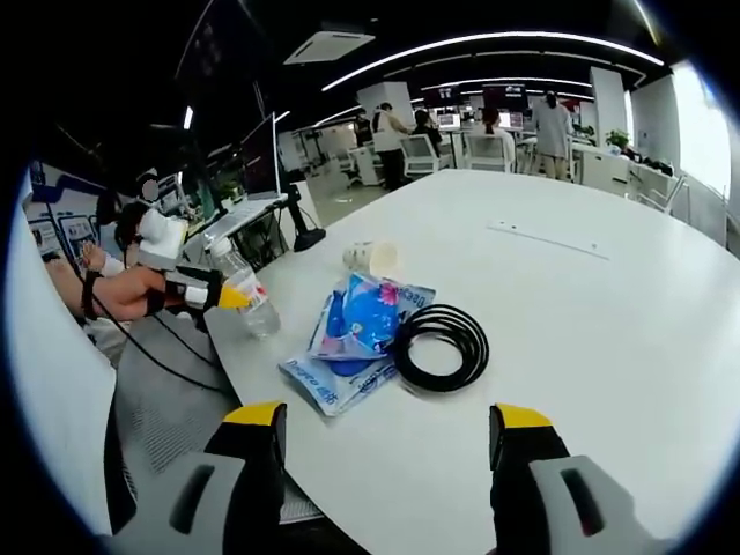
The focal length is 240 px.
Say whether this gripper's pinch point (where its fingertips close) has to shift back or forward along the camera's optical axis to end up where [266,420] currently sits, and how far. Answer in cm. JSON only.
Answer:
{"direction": "back", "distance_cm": 4.5}

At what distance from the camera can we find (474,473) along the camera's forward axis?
0.162 meters

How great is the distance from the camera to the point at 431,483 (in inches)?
6.47

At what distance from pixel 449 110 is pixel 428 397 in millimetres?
3945

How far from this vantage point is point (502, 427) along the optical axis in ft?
0.264

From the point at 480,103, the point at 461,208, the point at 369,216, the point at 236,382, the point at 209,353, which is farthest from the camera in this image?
the point at 480,103

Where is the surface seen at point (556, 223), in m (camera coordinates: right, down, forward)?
(0.425, -0.162, 0.468)

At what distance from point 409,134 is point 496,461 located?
3464 mm

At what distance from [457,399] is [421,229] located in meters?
0.426

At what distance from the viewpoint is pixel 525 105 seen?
2.035 meters

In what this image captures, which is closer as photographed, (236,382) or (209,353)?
(236,382)

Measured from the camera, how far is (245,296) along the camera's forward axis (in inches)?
12.21

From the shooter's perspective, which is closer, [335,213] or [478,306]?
[478,306]

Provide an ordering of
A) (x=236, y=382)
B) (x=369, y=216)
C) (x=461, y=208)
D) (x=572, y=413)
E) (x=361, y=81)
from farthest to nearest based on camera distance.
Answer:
(x=361, y=81)
(x=369, y=216)
(x=461, y=208)
(x=236, y=382)
(x=572, y=413)

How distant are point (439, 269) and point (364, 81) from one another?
5.605 m

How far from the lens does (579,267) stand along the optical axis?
1.094 ft

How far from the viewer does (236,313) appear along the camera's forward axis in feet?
1.501

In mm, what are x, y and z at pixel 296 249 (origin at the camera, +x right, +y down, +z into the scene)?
(-234, -112, 632)

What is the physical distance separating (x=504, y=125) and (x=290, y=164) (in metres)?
4.206

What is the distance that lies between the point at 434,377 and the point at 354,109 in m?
5.920

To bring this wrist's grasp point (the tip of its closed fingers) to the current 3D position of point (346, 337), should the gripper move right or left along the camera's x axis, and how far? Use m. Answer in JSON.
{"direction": "left", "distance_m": 0.051}

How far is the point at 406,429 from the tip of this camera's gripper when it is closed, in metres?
0.122

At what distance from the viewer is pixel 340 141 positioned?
14.551 feet

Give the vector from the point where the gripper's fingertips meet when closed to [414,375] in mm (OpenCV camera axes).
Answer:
(23, 35, 118)

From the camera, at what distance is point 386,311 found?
33.8 cm

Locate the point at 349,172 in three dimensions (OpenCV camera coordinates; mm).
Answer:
(-620, -2247, 4263)

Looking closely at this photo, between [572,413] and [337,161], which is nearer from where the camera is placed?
[572,413]
